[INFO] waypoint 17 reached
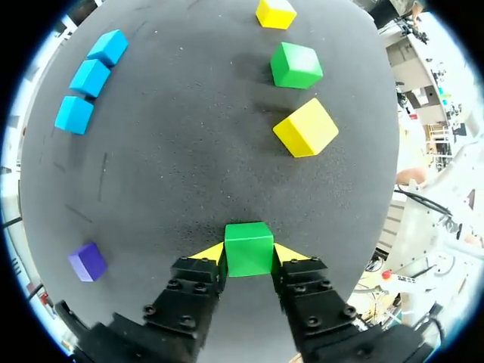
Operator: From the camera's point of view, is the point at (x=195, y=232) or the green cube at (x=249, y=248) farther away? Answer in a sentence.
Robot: The point at (x=195, y=232) is the farther one.
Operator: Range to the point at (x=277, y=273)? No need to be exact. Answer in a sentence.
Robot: That's 3 inches.
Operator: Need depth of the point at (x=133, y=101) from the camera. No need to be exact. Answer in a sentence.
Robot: It's roughly 4 inches from the lens.
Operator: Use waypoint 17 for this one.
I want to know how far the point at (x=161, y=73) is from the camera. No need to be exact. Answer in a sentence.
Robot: It's roughly 4 inches from the lens.
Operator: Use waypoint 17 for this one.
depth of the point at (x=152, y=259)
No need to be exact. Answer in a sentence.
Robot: The depth is 4 inches.
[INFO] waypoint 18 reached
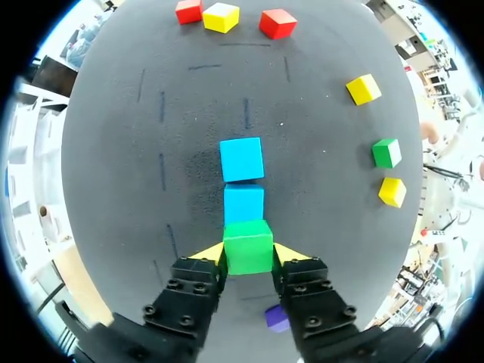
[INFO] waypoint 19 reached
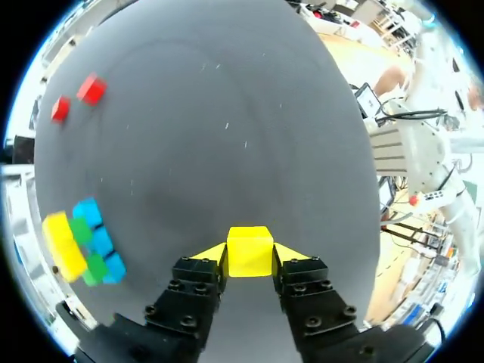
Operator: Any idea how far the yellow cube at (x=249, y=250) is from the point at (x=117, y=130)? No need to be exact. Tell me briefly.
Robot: Around 8 inches, point to point.
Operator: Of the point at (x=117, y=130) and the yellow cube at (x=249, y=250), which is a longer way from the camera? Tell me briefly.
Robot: Probably the point at (x=117, y=130).
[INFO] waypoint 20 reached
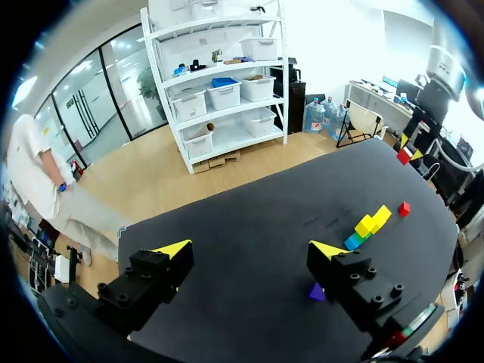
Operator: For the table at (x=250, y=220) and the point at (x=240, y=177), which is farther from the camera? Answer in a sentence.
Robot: The point at (x=240, y=177), it's more distant.
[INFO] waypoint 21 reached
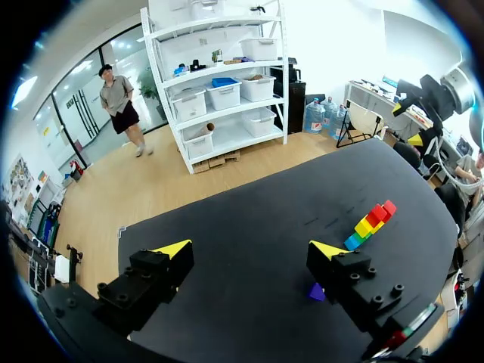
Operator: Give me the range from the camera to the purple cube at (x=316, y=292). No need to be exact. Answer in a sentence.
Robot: That's 9 inches.
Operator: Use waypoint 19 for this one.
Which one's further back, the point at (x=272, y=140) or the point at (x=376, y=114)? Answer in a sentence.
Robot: It would be the point at (x=376, y=114).
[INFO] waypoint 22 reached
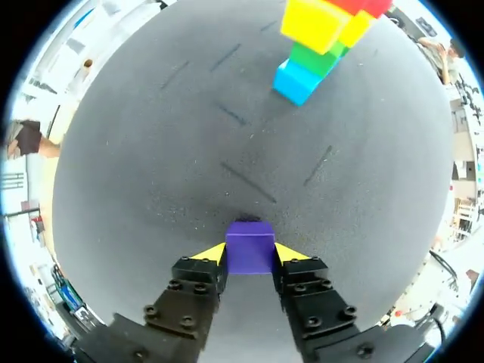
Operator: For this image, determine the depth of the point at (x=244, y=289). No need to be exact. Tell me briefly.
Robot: 5 inches from the camera.
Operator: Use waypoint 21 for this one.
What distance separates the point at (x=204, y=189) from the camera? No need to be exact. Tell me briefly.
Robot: Estimated at 57 inches.
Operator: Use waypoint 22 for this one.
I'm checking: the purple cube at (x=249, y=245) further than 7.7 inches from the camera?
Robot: nope
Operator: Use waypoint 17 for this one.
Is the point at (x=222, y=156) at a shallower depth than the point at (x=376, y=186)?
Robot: yep
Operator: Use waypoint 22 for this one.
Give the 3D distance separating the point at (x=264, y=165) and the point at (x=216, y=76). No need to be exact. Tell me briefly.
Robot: roughly 4 inches
